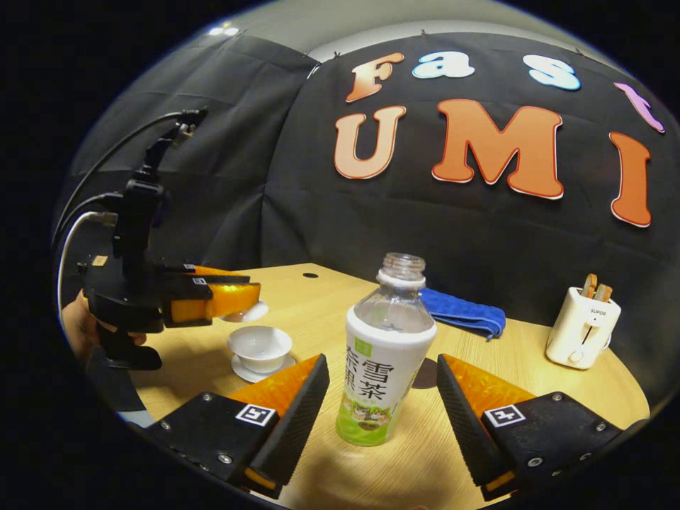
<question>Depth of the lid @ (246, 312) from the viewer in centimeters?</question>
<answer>21.9</answer>
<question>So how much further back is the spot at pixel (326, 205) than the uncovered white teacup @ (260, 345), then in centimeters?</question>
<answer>54.6</answer>
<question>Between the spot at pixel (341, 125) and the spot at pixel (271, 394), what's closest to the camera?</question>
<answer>spot at pixel (271, 394)</answer>
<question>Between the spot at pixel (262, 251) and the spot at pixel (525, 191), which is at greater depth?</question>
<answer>spot at pixel (262, 251)</answer>
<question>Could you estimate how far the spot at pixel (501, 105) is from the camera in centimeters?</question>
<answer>35.3</answer>
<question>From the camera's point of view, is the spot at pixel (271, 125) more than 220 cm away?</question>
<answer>no</answer>
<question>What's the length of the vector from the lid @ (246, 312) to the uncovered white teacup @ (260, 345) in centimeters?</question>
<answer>5.8</answer>
